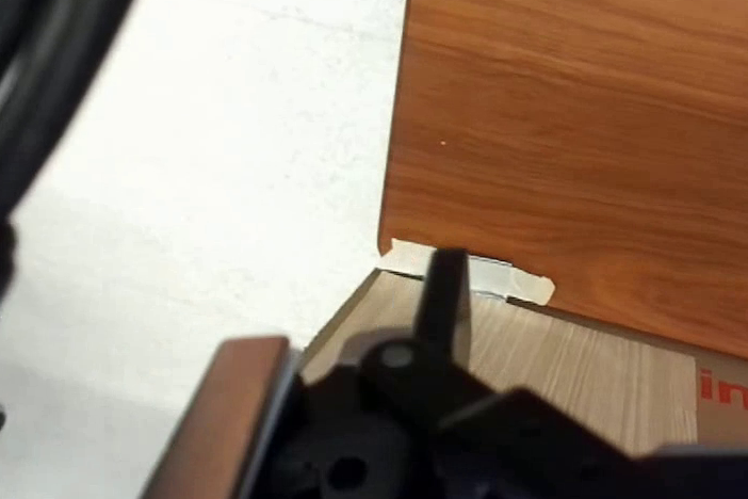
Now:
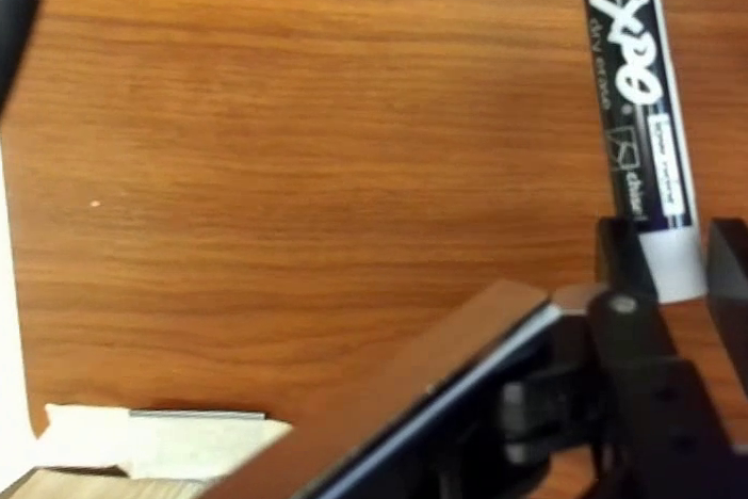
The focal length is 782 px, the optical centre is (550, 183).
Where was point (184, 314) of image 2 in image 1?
[478, 206]
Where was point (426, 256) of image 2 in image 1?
[614, 201]
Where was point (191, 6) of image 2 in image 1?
[518, 54]
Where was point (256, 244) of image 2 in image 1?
[524, 179]
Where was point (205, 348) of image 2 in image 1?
[485, 225]
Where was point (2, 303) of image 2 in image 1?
[379, 183]
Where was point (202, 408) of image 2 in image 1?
[477, 256]
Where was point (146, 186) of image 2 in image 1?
[472, 138]
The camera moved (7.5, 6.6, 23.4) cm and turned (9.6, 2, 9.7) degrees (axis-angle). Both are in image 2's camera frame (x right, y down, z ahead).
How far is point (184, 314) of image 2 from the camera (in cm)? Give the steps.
Same point in image 1: (478, 206)
Lens distortion: small
Corrected for the turn = (478, 206) rotated by (-9.6, -2, -9.7) degrees = (465, 353)
Disparity in x = 465 - 184 = 281 px
Pixels from centre = 465 - 550 = -85 px
Depth = (focal length × move right - pixels from centre × move ahead) / disparity = (782 × 7.5 - (-85) × 23.4) / 281 = (5865 - (-1989)) / 281 = 7854 / 281 = 28.0 cm
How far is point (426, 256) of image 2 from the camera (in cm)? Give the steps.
Same point in image 1: (614, 201)
Lens distortion: small
Corrected for the turn = (614, 201) rotated by (-9.6, -2, -9.7) degrees = (601, 324)
Disparity in x = 601 - 426 = 175 px
Pixels from centre = 601 - 550 = 51 px
Depth = (focal length × move right - pixels from centre × move ahead) / disparity = (782 × 7.5 - 51 × 23.4) / 175 = (5865 - 1193.4) / 175 = 4671.6 / 175 = 26.7 cm
